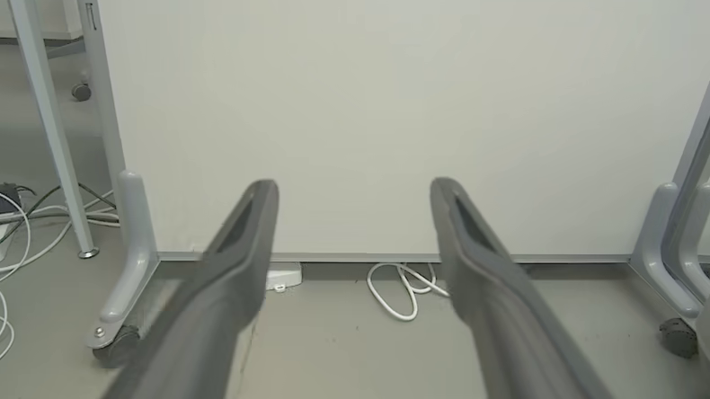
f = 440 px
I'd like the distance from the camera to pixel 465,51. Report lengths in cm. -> Maybe 65.6 cm.
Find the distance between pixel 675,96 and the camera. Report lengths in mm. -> 700 mm, roughly.
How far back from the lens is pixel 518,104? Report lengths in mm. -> Looks like 701 mm.
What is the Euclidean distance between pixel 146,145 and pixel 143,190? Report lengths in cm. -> Just about 9.0 cm.
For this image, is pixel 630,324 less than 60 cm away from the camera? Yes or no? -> No.
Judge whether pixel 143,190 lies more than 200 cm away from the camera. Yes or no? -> No.
